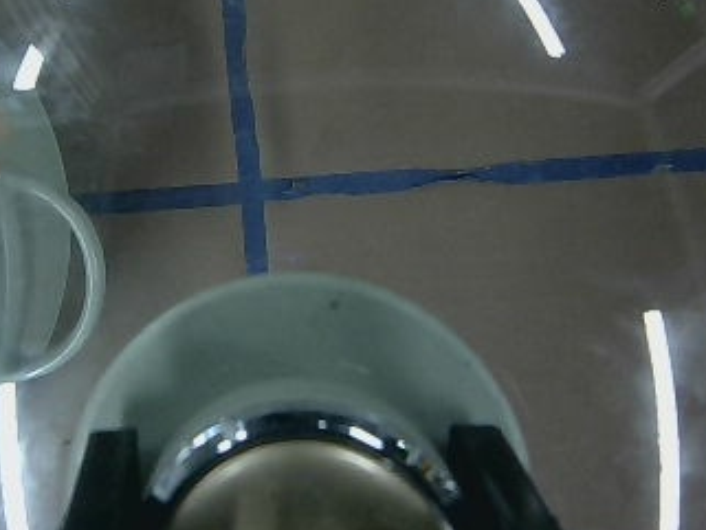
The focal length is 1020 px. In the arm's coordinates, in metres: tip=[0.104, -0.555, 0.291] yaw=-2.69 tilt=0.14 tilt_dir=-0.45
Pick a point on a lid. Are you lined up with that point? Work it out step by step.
Lid: pixel (399, 40)
Going straight down, the gripper lands at: (290, 484)
Offset right in the picture ≈ 0.043 m
Offset up in the picture ≈ 0.088 m
Picture right, in the arm's axes = (cos(yaw), sin(yaw)) = (cos(-2.69), sin(-2.69)) = (-0.900, -0.436)
Picture up, in the arm's axes = (-sin(yaw), cos(yaw)) = (0.436, -0.900)
Move = offset right × picture right + offset up × picture up = 0.043 × (-0.900, -0.436) + 0.088 × (0.436, -0.900) = (0.000, -0.098) m
Target = tip + move = (0.104, -0.555) + (0.000, -0.098) = (0.104, -0.653) m
Length of the move = √(0.000² + (-0.098)²) = 0.098 m
Lined up (within 0.02 m)? 0.098 ≥ 0.02, so no
